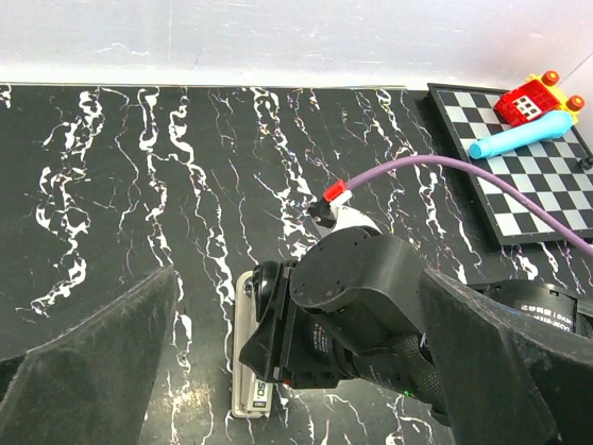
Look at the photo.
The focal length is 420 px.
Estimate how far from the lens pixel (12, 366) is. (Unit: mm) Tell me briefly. The distance from the camera to pixel (12, 366) is 70 mm.
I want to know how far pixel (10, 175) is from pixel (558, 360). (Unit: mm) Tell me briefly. The distance separating pixel (10, 175) and pixel (558, 360) is roughly 539 mm.
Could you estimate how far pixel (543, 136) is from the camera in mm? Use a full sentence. From where the picture was taken, pixel (543, 136) is about 703 mm away.
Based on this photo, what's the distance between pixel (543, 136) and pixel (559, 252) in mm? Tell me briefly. The Euclidean distance from pixel (543, 136) to pixel (559, 252) measures 202 mm.
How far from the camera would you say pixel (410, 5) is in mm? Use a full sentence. The distance between the camera and pixel (410, 5) comes out to 604 mm.
